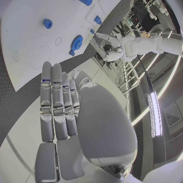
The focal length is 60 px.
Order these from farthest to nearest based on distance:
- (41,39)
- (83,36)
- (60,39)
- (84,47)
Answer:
(84,47) > (83,36) > (60,39) > (41,39)

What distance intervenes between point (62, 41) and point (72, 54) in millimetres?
81

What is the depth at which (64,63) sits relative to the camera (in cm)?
28.3

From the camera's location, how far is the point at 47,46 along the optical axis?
12.5 cm

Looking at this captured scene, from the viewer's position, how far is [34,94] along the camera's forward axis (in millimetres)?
192

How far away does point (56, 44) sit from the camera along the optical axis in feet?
0.494

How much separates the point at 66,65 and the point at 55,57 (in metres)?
0.133

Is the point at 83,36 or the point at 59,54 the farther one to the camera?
the point at 83,36

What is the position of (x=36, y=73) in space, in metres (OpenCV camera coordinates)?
(-0.171, -0.048, 0.143)

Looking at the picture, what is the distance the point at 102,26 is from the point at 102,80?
2.813 ft

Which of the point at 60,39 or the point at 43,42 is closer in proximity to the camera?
the point at 43,42

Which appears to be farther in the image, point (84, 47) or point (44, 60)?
point (84, 47)

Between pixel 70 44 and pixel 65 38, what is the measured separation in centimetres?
5.1

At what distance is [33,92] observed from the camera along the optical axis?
0.185 m

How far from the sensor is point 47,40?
0.365 ft

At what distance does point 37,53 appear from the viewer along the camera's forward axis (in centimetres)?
10.9

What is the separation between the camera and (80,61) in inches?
19.35

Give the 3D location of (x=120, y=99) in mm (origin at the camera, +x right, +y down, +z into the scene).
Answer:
(622, 135, 1245)

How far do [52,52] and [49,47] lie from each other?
0.023 metres

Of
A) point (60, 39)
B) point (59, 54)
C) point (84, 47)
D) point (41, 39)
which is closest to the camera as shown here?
point (41, 39)

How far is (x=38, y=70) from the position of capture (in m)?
0.146

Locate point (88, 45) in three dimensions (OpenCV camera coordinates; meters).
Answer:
(-0.015, -0.248, 0.379)

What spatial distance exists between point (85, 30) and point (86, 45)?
128mm
